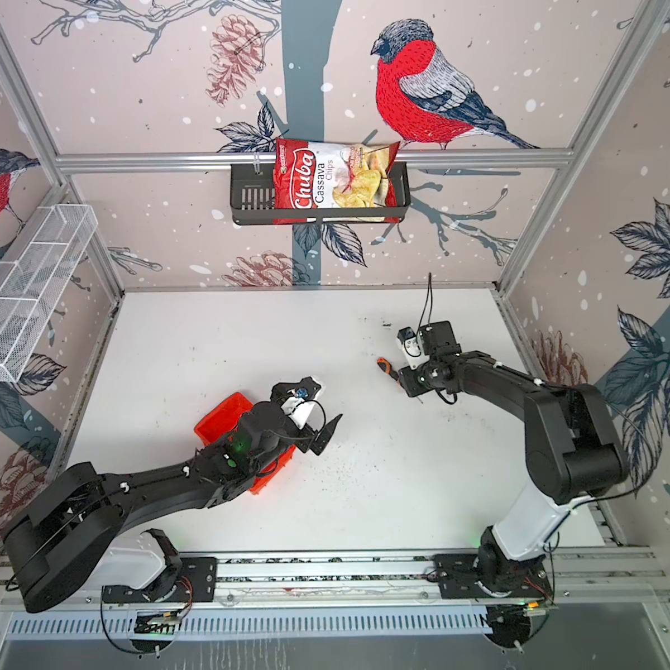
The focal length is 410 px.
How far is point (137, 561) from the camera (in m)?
0.573
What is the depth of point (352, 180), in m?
0.886
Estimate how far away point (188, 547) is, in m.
0.817
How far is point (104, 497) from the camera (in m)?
0.462
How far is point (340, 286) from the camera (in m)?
1.269
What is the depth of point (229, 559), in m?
0.782
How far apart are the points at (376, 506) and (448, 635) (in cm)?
23.2
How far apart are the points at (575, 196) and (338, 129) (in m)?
0.602
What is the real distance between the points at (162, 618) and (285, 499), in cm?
29.5
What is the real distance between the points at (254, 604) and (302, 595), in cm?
8.6
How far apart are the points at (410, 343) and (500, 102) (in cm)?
55.7
